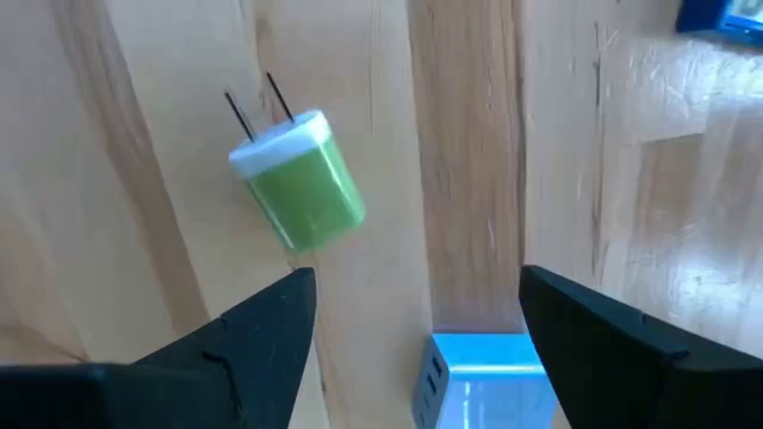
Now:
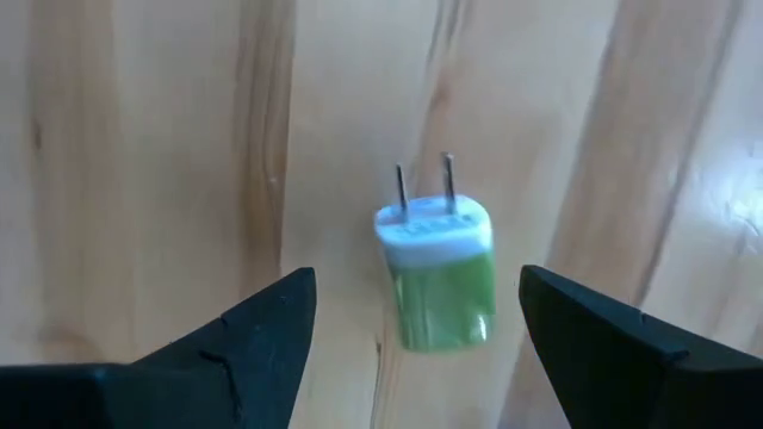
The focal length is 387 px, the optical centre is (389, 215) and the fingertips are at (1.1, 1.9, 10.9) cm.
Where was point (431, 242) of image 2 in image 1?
[269, 148]
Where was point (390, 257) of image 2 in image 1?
[239, 172]
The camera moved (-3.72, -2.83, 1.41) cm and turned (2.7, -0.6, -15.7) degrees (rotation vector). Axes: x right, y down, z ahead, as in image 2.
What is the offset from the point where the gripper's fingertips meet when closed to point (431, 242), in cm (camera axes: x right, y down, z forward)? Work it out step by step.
Match in image 1: (269, 148)
Lens distortion: small
Without the rotation = (269, 148) rotated by (-2.7, 0.6, 15.7) degrees = (294, 138)
Parallax in x = 294 − 431 = -137 px
Pixels from centre = 294 − 389 = -95 px
Depth = (focal length × move right − pixels from centre × move ahead) ÷ parallax = (387 × (-3.72) − (-95) × 1.41) ÷ (-137) = (-1439.64 − (-133.95)) ÷ (-137) = -1305.69 ÷ (-137) = 9.5 cm
Right of the camera = (x − centre x) × depth ÷ focal length = (431 − 389) × 9.5 ÷ 387 = 1.0 cm
Down from the camera = (y − centre y) × depth ÷ focal length = (242 − 215) × 9.5 ÷ 387 = 0.7 cm
From the fingertips = (right, down, depth) − fingertips = (1.0, 0.7, 9.5) − (1.1, 1.9, 10.9) = (-0.1, -1.2, -1.4) cm
Would the fingertips close on that exact spot? maybe
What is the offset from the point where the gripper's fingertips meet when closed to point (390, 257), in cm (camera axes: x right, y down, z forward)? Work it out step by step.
Match in image 1: (239, 172)
Lens distortion: small
Without the rotation = (239, 172) rotated by (-2.7, 0.6, 15.7) degrees = (259, 152)
Parallax in x = 259 − 390 = -131 px
Pixels from centre = 259 − 389 = -130 px
Depth = (focal length × move right − pixels from centre × move ahead) ÷ parallax = (387 × (-3.72) − (-130) × 1.41) ÷ (-131) = (-1439.64 − (-183.3)) ÷ (-131) = -1256.34 ÷ (-131) = 9.6 cm
Right of the camera = (x − centre x) × depth ÷ focal length = (390 − 389) × 9.6 ÷ 387 = 0.0 cm
Down from the camera = (y − centre y) × depth ÷ focal length = (257 − 215) × 9.6 ÷ 387 = 1.0 cm
From the fingertips = (right, down, depth) − fingertips = (0.0, 1.0, 9.6) − (1.1, 1.9, 10.9) = (-1.1, -0.9, -1.3) cm
Would the fingertips close on that exact spot? maybe
